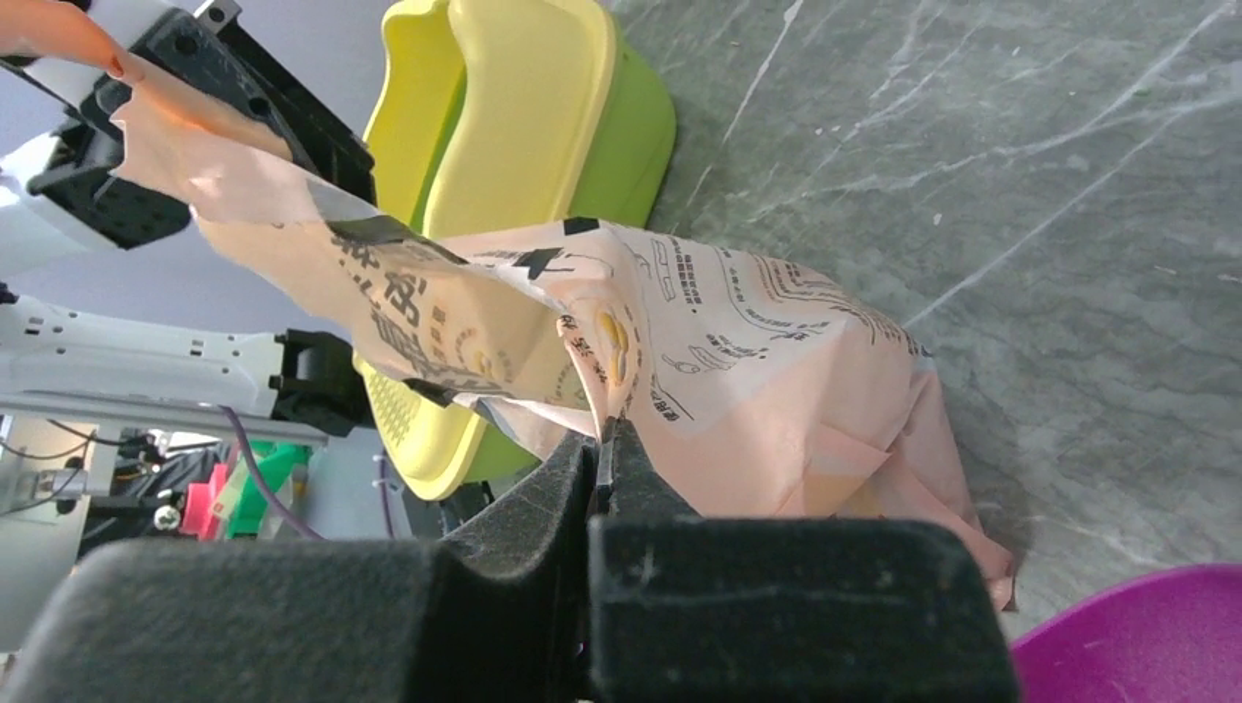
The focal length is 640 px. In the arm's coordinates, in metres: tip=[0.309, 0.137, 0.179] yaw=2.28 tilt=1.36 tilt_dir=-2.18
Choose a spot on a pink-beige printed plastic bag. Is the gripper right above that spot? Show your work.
Pink-beige printed plastic bag: at (583, 321)
Going straight down, the gripper lands at: (668, 440)
Error right in the image ≈ 0.002 m
Error up in the image ≈ 0.024 m
Image right, in the arm's axes = (cos(yaw), sin(yaw)) = (cos(2.28), sin(2.28)) = (-0.651, 0.759)
Image up, in the arm's axes = (-sin(yaw), cos(yaw)) = (-0.759, -0.651)
Move = error right × image right + error up × image up = 0.002 × (-0.651, 0.759) + 0.024 × (-0.759, -0.651) = (-0.020, -0.014) m
Target = tip + move = (0.309, 0.137) + (-0.020, -0.014) = (0.289, 0.123) m
Length of the move = √((-0.020)² + (-0.014)²) = 0.024 m
Lined up (within 0.02 m)? 0.024 ≥ 0.02, so no
